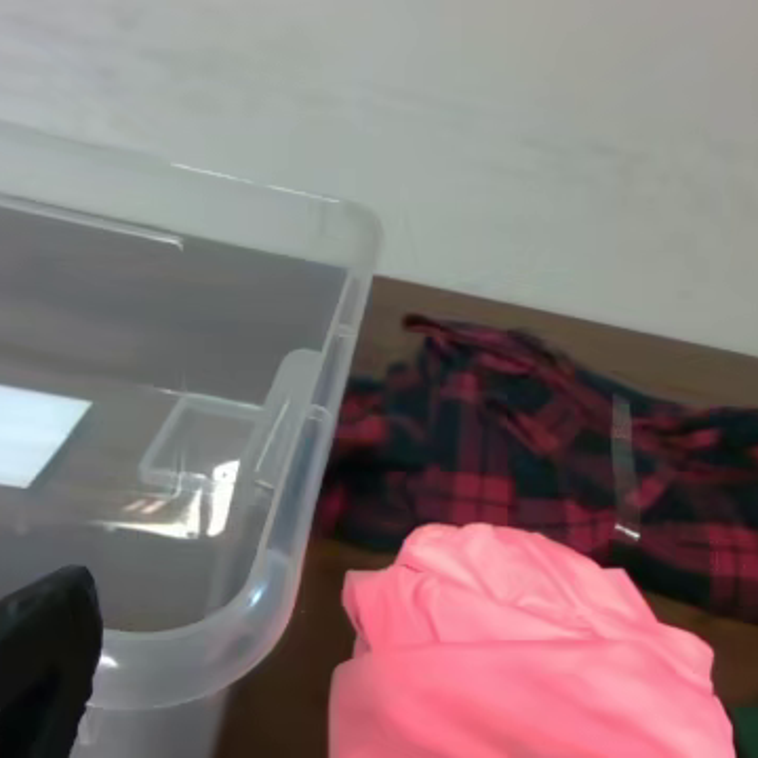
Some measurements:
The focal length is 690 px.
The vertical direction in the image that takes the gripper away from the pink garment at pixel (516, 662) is up.
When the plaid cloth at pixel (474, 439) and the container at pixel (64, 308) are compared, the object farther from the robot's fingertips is the container.
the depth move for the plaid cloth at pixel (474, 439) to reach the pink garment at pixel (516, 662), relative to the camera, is closer
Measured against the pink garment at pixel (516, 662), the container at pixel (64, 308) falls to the left in the image.
